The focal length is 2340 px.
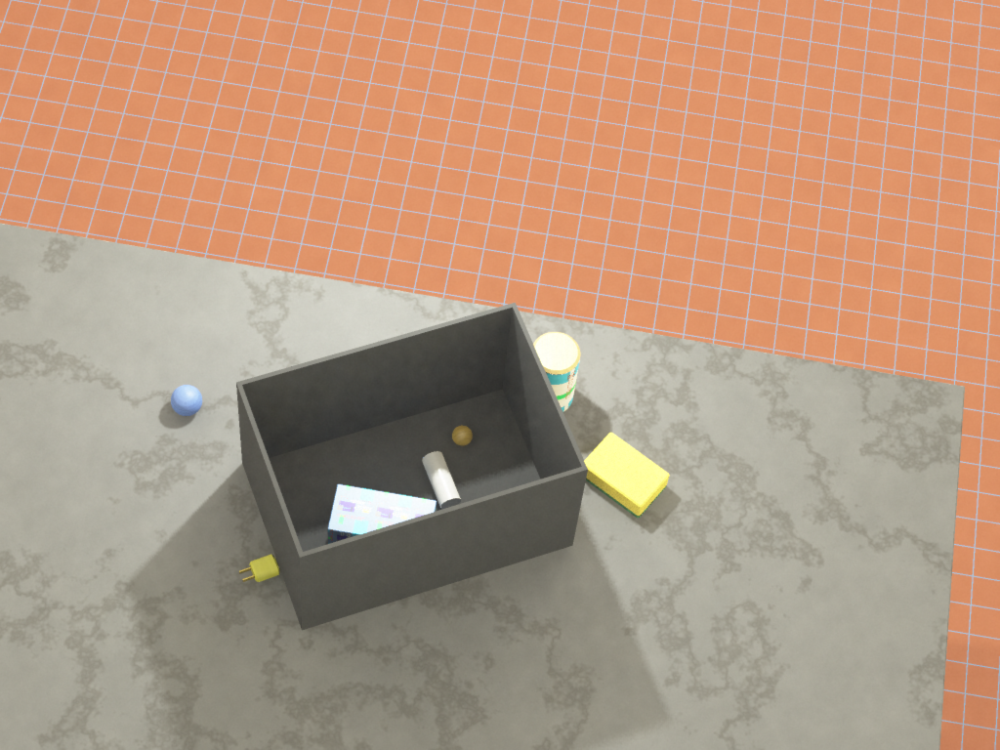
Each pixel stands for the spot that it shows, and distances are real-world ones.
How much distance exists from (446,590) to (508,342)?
1.118 feet

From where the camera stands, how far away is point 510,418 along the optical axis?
10.587 feet

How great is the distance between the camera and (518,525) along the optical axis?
118.87 inches

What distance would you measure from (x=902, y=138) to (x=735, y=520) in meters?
1.500

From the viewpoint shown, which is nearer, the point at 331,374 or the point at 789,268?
the point at 331,374

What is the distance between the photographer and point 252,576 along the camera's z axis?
10.084 ft

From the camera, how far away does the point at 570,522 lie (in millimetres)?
3072

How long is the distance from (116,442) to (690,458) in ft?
2.567

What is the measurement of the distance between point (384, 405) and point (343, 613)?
295 millimetres

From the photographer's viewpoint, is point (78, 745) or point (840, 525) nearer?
point (78, 745)

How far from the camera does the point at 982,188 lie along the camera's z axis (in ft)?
14.444

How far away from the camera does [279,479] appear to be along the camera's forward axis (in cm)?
315.9

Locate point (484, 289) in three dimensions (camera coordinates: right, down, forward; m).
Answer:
(-0.027, -0.154, 4.224)

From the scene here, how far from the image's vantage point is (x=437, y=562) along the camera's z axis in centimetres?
302.4

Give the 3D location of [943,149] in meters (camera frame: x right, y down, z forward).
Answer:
(0.841, -0.427, 4.443)

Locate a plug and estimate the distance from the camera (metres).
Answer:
(263, 568), 3.073 metres

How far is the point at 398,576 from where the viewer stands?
3020 mm

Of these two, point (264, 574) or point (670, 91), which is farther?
point (670, 91)
